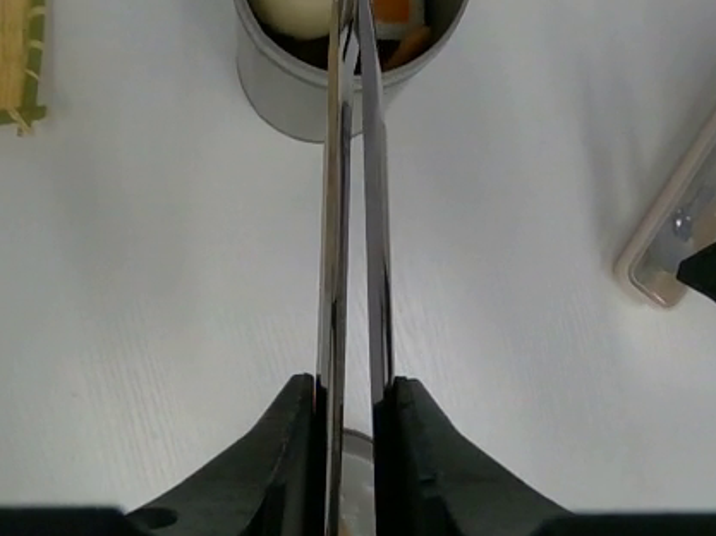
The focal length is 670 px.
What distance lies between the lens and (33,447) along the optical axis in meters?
0.413

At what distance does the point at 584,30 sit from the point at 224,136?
25.6cm

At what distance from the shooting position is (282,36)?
33.4cm

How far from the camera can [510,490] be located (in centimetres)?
8.3

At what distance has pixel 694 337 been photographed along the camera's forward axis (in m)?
0.482

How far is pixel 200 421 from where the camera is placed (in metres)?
0.429

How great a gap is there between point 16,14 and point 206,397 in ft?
0.841

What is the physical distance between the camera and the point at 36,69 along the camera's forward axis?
15.55 inches

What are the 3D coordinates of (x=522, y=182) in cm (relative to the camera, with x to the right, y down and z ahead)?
(11.3, -5.8, 45.9)

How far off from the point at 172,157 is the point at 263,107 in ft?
0.226

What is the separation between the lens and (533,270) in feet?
1.514

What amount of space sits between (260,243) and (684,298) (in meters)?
0.306

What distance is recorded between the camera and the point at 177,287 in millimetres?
425

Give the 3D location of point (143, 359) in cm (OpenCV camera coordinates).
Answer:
(-13.6, 5.8, 42.3)

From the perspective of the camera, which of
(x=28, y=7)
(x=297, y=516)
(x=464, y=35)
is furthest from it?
(x=464, y=35)

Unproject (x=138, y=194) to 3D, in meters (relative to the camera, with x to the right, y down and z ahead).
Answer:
(-0.137, -0.045, 0.421)

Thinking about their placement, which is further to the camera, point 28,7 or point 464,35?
point 464,35

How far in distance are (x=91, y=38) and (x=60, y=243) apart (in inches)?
4.95

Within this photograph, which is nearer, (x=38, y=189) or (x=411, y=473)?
(x=411, y=473)

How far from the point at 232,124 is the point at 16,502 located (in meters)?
0.274

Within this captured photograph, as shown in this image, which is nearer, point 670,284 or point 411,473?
point 411,473

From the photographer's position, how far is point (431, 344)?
451 mm

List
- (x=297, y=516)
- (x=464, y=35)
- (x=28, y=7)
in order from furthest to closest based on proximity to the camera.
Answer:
1. (x=464, y=35)
2. (x=28, y=7)
3. (x=297, y=516)
